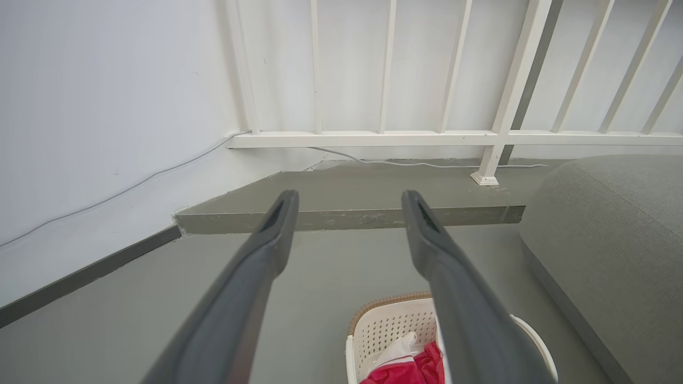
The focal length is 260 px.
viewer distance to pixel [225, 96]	719 millimetres
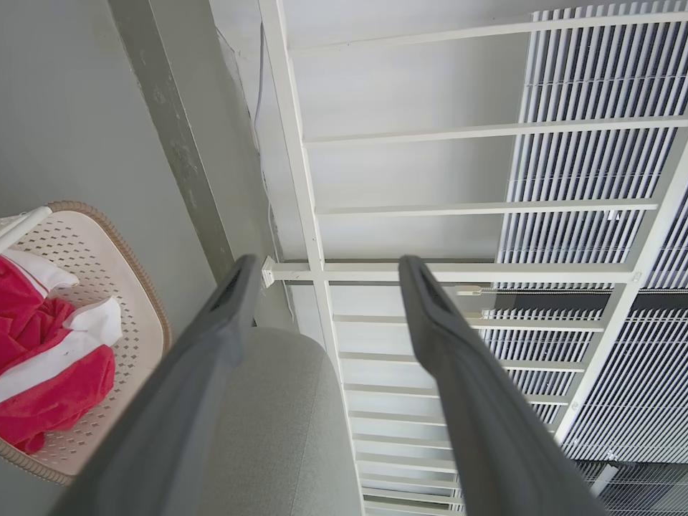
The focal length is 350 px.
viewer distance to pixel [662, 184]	782 millimetres
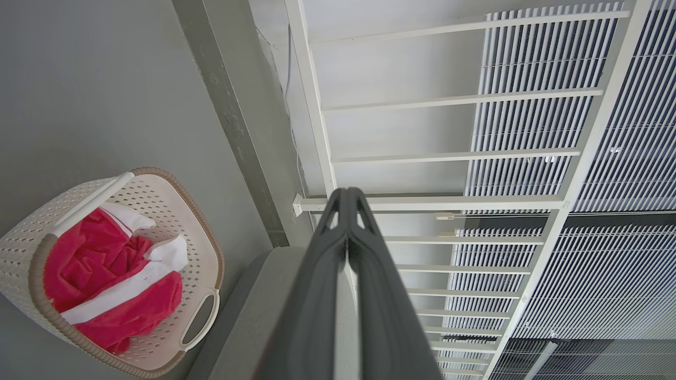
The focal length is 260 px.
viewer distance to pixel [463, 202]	939 millimetres
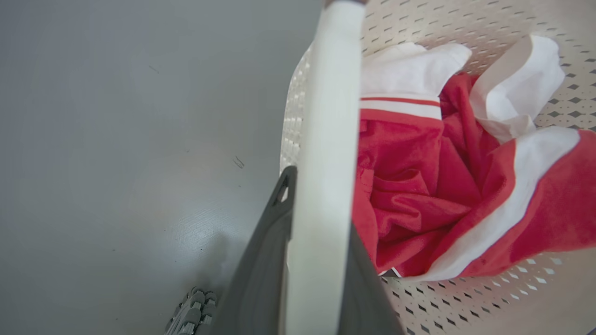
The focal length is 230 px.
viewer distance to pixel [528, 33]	145 millimetres
